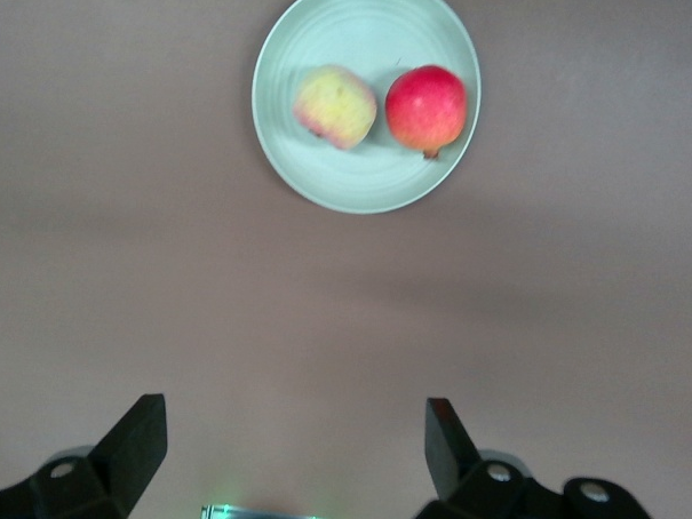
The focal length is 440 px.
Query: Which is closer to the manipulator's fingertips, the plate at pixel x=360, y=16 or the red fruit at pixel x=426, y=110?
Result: The red fruit
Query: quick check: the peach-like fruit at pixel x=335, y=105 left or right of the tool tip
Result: Right
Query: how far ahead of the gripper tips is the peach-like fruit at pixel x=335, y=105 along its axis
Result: Roughly 10.5 inches
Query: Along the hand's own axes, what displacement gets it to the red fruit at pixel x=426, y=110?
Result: Right 4.0 inches, up 6.1 inches and forward 9.9 inches
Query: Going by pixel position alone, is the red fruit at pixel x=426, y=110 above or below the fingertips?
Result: Above
